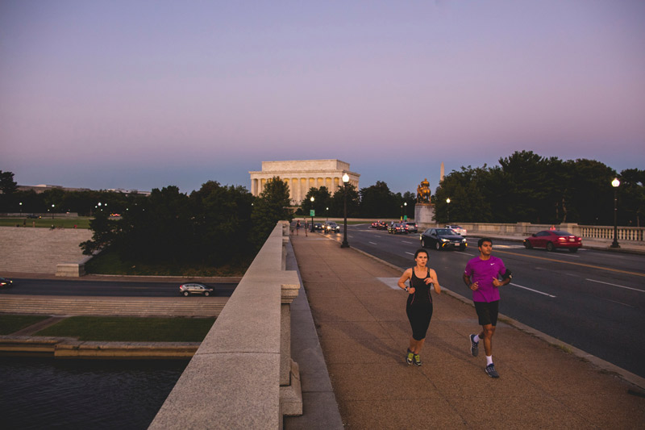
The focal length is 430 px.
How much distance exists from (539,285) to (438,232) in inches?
661

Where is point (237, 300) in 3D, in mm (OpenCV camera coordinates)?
(-995, 999, 5059)

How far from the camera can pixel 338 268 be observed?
18.8m

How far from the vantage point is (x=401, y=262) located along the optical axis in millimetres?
23156

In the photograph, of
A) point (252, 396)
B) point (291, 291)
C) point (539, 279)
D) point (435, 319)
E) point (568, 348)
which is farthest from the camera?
point (539, 279)

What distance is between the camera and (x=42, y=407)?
23078mm

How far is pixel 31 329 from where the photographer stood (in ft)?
112

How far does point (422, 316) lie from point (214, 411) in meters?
4.31

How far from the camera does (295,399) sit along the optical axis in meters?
4.57

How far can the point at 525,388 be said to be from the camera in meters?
5.72

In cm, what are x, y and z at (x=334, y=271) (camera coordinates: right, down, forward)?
(48, 231, 1769)

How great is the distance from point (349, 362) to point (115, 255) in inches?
3233

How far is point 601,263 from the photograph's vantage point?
23203 mm

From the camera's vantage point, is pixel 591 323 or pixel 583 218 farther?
pixel 583 218

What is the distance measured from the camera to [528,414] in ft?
16.1

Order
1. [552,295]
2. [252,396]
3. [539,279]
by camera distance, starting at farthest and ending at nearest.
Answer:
[539,279] → [552,295] → [252,396]

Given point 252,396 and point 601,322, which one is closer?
point 252,396

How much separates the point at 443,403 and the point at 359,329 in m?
3.52

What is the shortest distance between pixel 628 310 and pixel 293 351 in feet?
33.1

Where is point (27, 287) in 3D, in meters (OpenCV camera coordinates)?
(-36.41, 8.94, 53.31)

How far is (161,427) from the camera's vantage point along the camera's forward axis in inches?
85.7

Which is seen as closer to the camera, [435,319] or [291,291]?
[291,291]

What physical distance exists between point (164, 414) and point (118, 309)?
42.5 m
